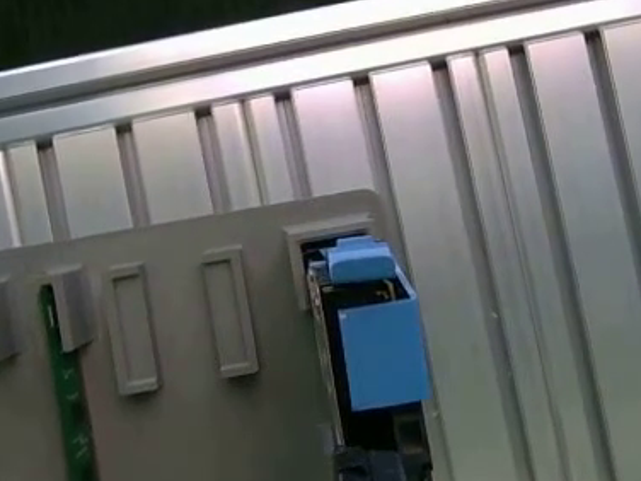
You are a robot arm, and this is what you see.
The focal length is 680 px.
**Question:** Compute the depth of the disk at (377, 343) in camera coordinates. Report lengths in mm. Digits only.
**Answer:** 173

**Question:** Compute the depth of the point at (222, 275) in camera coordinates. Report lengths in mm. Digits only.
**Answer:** 316

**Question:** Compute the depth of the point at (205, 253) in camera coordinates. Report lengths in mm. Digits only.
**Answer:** 317

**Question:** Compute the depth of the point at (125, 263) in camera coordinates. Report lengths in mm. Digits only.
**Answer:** 320

